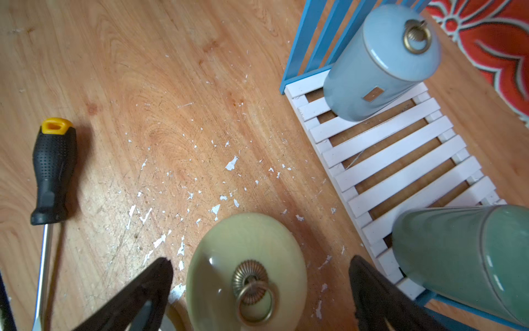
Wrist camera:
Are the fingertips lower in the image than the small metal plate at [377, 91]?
yes
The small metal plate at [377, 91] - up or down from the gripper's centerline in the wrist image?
up
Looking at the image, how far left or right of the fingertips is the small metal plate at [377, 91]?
119 mm right
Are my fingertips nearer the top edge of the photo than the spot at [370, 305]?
yes
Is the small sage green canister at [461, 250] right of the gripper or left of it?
right
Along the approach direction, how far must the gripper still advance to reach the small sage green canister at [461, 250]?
43 mm
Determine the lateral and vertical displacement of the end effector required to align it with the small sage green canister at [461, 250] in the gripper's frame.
163 mm right; 39 mm down
